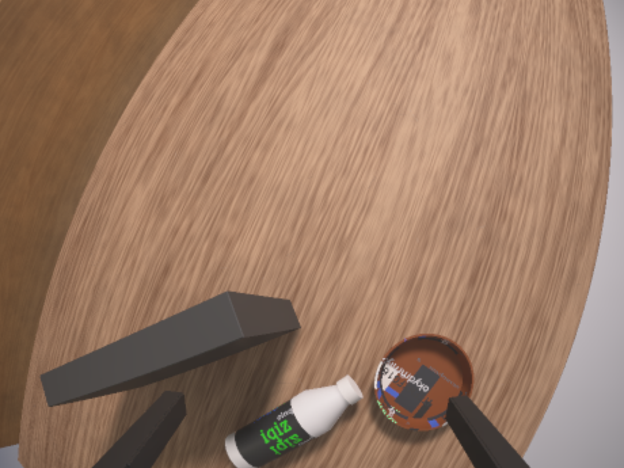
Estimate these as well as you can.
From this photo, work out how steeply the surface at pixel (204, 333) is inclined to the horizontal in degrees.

approximately 0 deg

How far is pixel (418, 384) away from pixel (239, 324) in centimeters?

approximately 22.5 centimeters

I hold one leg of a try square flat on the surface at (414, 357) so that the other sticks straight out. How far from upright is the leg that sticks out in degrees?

approximately 0 deg

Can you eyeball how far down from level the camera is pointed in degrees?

approximately 73 deg

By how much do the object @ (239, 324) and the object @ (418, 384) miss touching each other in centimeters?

approximately 9.7 centimeters

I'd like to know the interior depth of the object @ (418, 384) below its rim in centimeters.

approximately 2.1 centimeters

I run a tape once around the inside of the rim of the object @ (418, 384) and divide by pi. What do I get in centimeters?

approximately 10.2 centimeters

